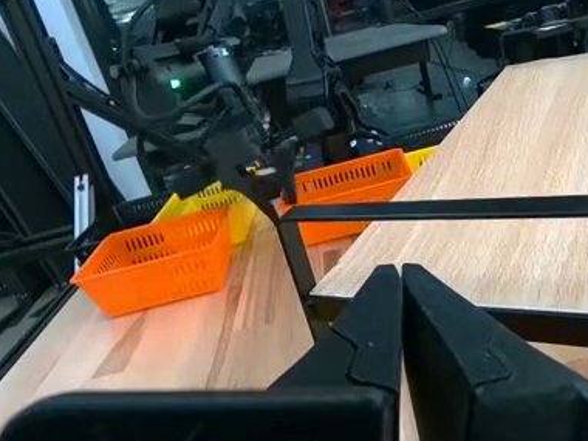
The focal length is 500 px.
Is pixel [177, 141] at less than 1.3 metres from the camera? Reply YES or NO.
YES.
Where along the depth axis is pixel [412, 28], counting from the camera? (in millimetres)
1232
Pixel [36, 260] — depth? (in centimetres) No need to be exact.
90
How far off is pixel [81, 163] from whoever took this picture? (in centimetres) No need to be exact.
78
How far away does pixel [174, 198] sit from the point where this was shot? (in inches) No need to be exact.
29
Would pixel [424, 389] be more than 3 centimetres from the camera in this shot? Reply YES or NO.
YES.
